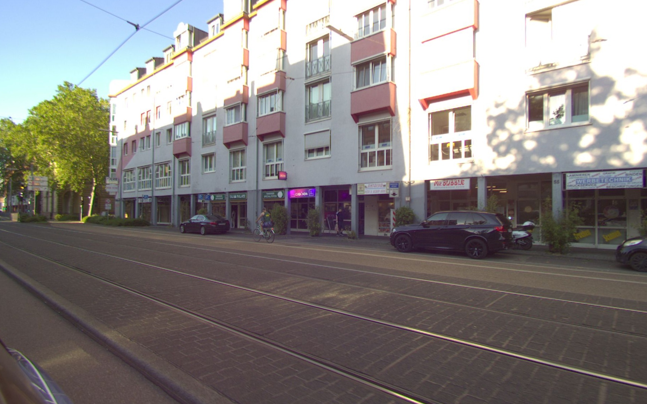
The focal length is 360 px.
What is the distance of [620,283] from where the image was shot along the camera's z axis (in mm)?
9892

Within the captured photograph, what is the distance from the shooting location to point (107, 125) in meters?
48.7

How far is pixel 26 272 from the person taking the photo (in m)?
10.3

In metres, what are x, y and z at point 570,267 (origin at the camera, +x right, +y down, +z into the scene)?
(8.85, 2.28, 12.77)

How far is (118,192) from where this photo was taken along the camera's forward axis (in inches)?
1717

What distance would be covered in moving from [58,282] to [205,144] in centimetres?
2357

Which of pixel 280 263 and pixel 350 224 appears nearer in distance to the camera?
pixel 280 263

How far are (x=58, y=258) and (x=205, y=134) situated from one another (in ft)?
64.5

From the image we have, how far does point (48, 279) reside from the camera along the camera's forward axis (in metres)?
8.95

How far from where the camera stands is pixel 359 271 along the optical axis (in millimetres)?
11477

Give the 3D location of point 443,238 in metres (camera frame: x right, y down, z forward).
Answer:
(4.59, 1.35, 13.65)

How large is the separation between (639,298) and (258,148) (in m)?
22.3

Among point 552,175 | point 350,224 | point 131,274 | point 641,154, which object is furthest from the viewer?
point 350,224

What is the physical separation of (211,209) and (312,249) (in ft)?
43.8

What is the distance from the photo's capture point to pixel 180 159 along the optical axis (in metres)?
32.6

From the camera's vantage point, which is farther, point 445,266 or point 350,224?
point 350,224

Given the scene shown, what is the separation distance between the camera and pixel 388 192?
17.7m

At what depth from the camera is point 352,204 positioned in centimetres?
2003

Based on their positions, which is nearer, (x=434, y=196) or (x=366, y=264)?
(x=366, y=264)

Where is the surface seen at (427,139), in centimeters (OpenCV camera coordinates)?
(502, -294, 1722)

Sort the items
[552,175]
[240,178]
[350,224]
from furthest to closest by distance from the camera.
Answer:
[240,178] > [350,224] > [552,175]

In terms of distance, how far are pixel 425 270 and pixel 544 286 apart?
375 centimetres

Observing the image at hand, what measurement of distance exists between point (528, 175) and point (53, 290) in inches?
620
